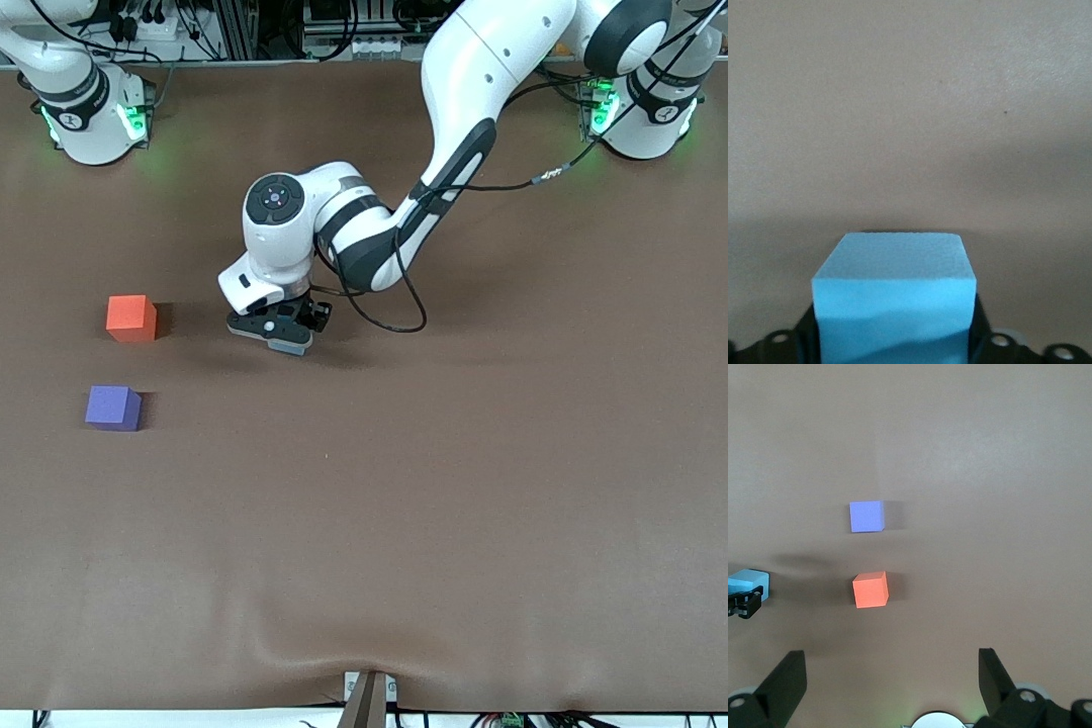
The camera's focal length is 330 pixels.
What distance is the blue block at <891, 281> from the camera at?
A) 0.061 metres
B) 0.118 metres
B
What distance is pixel <893, 122> from the camera at?
A) 0.084 metres
B) 0.171 metres
B
What distance is pixel <1087, 182> from the camera at?
A) 0.176 metres
B) 0.115 metres
A
What distance is pixel <955, 228> from the camera at?
A) 0.105 metres
B) 0.297 metres
C) 0.062 metres
D) 0.177 metres
D
What distance is pixel <966, 316> from the camera at?
A) 0.121 metres
B) 0.263 metres
A
What distance is pixel <832, 73> from the camera at?
A) 0.253 metres
B) 0.171 metres
C) 0.115 metres
B
Is the camera more than 0.28 metres away from pixel <755, 26>?
A) No
B) Yes
A
For this image, determine the depth of pixel <934, 246>.
A) 0.074 metres
B) 0.152 metres
B
